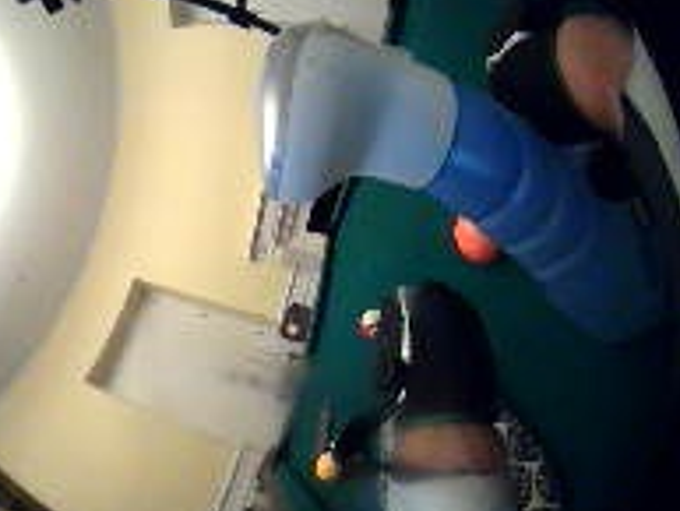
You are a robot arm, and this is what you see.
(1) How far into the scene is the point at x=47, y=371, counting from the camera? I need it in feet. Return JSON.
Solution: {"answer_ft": 5.6}
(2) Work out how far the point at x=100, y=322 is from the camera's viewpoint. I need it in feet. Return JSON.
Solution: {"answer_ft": 7.9}
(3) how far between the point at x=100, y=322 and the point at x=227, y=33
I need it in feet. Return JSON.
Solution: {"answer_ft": 13.1}
